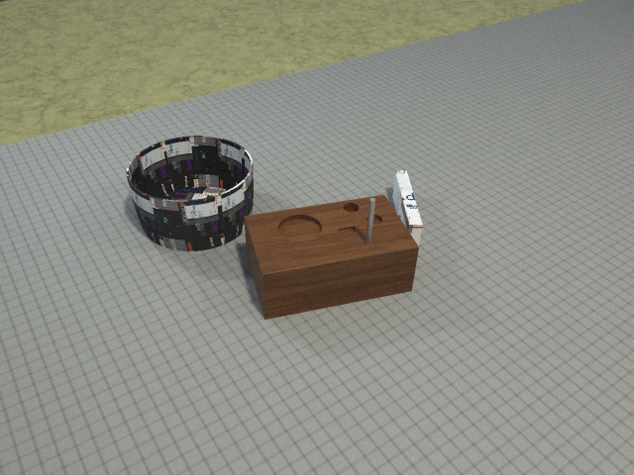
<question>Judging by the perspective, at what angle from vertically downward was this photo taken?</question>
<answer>51°</answer>
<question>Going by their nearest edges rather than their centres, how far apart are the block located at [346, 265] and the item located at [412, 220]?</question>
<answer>0.020 metres</answer>
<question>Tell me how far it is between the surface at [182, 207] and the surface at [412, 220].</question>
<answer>0.259 metres</answer>
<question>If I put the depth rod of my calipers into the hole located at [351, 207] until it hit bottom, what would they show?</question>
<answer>0.010 metres</answer>
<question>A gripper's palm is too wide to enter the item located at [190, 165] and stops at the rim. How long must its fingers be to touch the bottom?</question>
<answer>0.073 metres</answer>
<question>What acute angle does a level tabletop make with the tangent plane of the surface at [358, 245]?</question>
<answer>0°</answer>
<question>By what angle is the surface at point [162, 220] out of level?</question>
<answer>88°</answer>
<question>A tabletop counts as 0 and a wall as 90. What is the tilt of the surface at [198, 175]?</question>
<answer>83°</answer>
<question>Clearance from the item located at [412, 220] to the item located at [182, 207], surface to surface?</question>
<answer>0.180 metres</answer>
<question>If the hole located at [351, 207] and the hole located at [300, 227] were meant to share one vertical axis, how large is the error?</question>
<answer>0.068 metres</answer>
